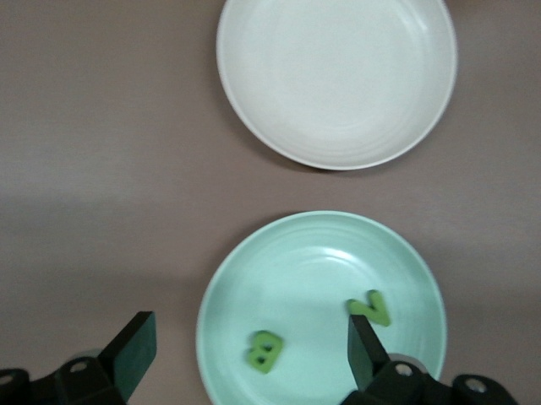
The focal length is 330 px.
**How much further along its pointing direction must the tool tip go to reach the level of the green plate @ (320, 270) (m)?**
The green plate @ (320, 270) is 0.114 m ahead.

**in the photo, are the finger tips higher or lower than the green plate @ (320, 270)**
In the photo, the finger tips appear lower than the green plate @ (320, 270).

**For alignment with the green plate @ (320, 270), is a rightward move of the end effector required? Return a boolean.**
True

